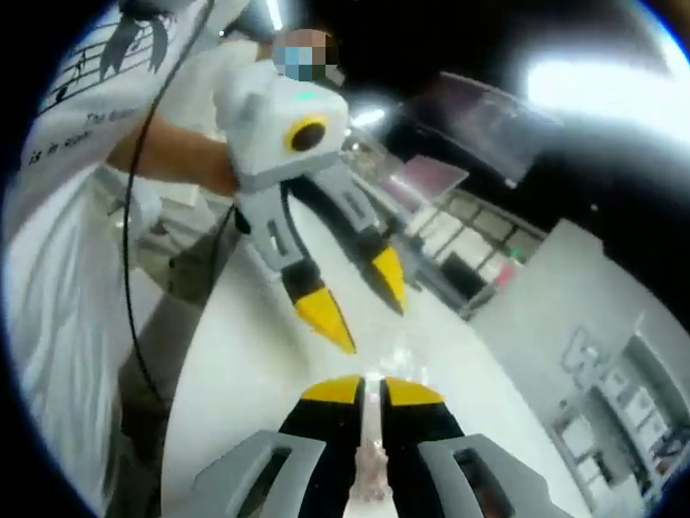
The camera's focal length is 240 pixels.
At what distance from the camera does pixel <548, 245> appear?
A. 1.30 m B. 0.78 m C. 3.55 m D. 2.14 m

D

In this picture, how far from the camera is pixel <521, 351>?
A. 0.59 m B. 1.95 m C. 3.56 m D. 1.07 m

B

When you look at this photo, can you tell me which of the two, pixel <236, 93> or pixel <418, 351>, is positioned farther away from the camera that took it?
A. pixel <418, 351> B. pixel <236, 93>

A

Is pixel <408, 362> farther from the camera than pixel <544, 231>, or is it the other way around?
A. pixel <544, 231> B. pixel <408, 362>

A

